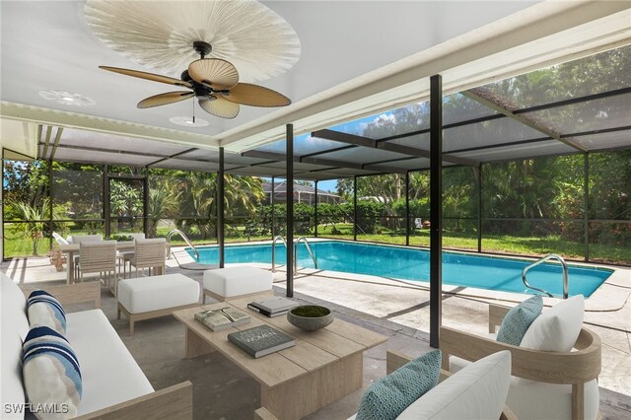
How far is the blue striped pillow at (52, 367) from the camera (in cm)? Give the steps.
Edge pixels: (47, 326), (52, 419)
Physical span ~ 36.5 cm
Span in the image = sqrt((52 - 47)**2 + (419 - 326)**2) = 93 px
Focal length ~ 310 px
Depth = focal length * physical span / span in the image = 310 * 36.5 / 93 = 121.7 cm
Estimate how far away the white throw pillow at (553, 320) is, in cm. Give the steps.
Edge pixels: (520, 346), (583, 296)
Physical span ~ 40.3 cm
Span in the image = sqrt((583 - 520)**2 + (346 - 296)**2) = 80 px
Depth = focal length * physical span / span in the image = 310 * 40.3 / 80 = 156.2 cm
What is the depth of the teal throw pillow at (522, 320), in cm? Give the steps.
Edge pixels: (537, 294), (503, 343)
Physical span ~ 32.4 cm
Span in the image = sqrt((537 - 503)**2 + (343 - 294)**2) = 60 px
Depth = focal length * physical span / span in the image = 310 * 32.4 / 60 = 167.4 cm
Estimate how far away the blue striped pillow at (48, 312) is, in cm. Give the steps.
Edge pixels: (31, 292), (65, 334)
Physical span ~ 33.8 cm
Span in the image = sqrt((65 - 31)**2 + (334 - 292)**2) = 54 px
Depth = focal length * physical span / span in the image = 310 * 33.8 / 54 = 194.0 cm
